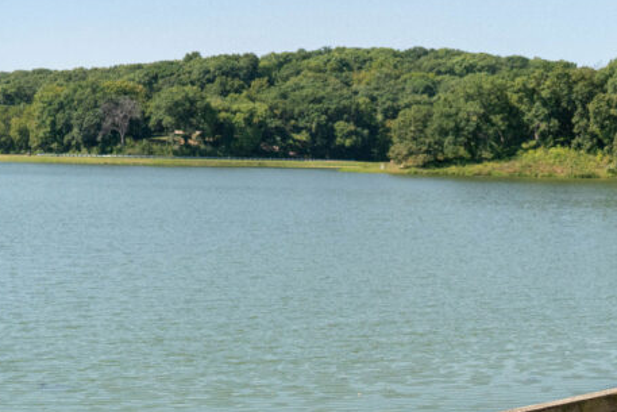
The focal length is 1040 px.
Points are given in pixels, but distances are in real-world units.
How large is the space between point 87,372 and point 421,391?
5.49 metres

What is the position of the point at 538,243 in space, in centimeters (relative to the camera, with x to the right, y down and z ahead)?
(867, 144, 3868)

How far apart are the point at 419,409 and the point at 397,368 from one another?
8.77 ft

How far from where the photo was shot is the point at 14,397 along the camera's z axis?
1568cm

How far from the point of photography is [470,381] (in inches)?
641

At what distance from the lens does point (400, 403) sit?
15050 mm

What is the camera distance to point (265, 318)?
2245cm

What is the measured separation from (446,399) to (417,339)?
4.61 metres

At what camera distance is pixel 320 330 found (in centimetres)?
2092

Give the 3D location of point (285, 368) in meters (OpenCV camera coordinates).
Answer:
(-0.36, 2.68, 17.44)

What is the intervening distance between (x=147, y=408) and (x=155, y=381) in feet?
5.29

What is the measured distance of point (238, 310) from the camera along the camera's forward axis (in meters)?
23.5

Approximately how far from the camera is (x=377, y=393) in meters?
15.6

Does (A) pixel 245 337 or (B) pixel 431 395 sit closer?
(B) pixel 431 395

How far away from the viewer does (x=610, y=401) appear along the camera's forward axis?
4.76 m

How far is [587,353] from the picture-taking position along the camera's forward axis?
60.5 ft

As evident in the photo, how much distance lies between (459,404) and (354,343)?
15.6 ft

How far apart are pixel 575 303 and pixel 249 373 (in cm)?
1019

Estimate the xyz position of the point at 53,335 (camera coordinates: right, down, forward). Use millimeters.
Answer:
(-4811, 2459, 20481)
